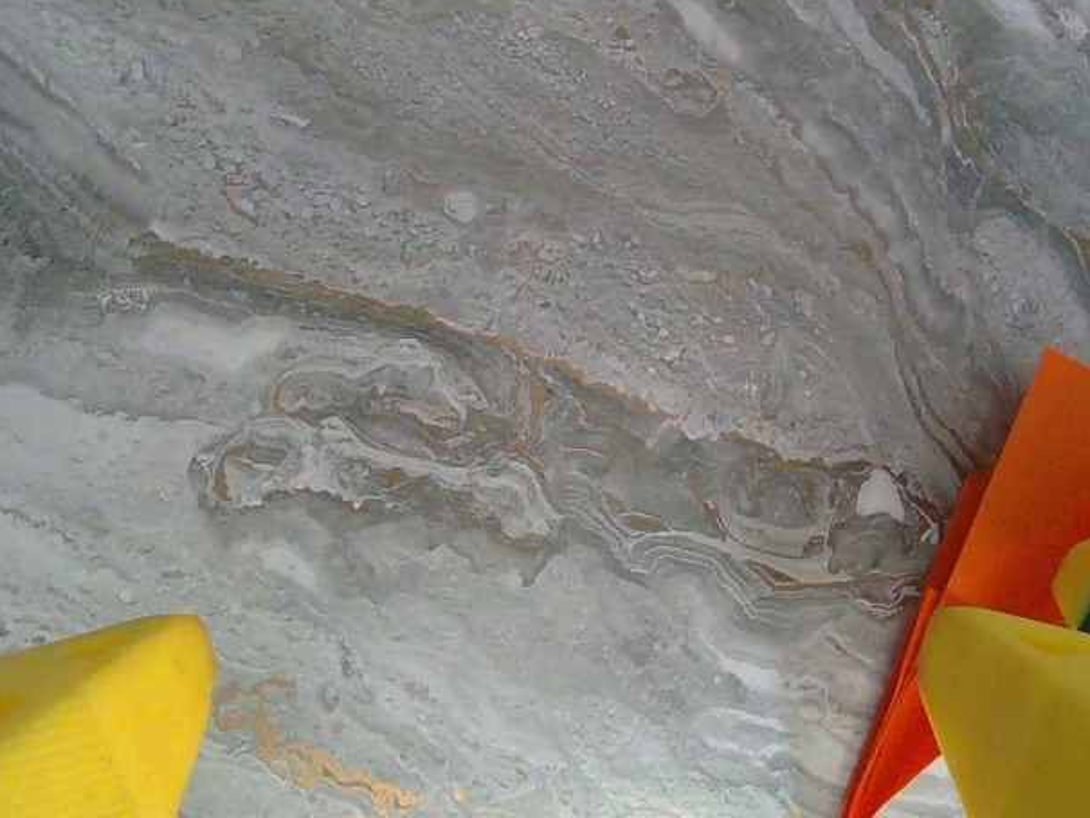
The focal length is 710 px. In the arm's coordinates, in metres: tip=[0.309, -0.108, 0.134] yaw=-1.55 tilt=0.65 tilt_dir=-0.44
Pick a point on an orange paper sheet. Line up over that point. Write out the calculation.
Orange paper sheet: at (1051, 494)
Where the gripper would land: (430, 558)
Error right in the picture ≈ 0.233 m
Error up in the picture ≈ 0.016 m
Picture right, in the arm's axes = (cos(yaw), sin(yaw)) = (cos(-1.55), sin(-1.55)) = (0.021, -1.000)
Picture up, in the arm's axes = (-sin(yaw), cos(yaw)) = (1.000, 0.021)
Move = error right · picture right + error up · picture up = 0.233 · (0.021, -1.000) + 0.016 · (1.000, 0.021) = (0.021, -0.233) m
Target = tip + move = (0.309, -0.108) + (0.021, -0.233) = (0.330, -0.341) m
Length of the move = √(0.021² + (-0.233)²) = 0.234 m
Lined up to begin with (within 0.02 m)? 0.234 ≥ 0.02, so no
